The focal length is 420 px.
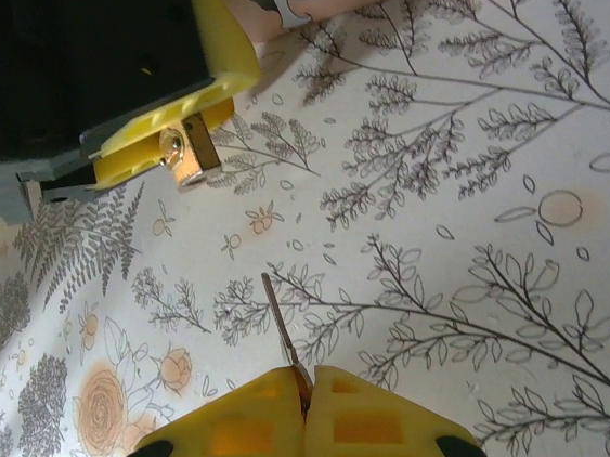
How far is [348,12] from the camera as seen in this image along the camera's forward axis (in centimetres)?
15.4

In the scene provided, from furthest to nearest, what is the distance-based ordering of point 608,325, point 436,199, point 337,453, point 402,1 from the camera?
point 402,1
point 436,199
point 608,325
point 337,453

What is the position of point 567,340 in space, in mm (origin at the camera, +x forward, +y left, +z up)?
(95, -59, -25)

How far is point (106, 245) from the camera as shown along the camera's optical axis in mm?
220

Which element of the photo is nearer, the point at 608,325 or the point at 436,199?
the point at 608,325

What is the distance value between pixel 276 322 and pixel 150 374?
7.4cm

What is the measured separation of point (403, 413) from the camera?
0.231ft

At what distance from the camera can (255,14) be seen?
0.529 feet

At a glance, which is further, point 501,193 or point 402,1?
point 402,1

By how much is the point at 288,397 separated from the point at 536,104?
9.5 cm

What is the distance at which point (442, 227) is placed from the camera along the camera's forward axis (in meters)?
0.117

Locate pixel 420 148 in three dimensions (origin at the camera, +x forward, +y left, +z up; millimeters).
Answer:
(126, -34, 24)

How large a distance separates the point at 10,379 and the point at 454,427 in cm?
28.9

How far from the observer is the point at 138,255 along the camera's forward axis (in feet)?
0.661

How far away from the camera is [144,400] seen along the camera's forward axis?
0.580ft

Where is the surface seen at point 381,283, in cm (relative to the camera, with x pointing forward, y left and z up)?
(12.4, -2.2, -1.6)

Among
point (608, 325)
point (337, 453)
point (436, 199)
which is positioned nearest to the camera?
point (337, 453)

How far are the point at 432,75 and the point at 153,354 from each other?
153 mm

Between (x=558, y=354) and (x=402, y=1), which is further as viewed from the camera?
(x=402, y=1)

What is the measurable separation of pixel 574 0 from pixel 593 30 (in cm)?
1.1

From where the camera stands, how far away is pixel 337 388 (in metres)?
0.081

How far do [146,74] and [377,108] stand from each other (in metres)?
0.071

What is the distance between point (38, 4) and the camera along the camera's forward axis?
0.099 m
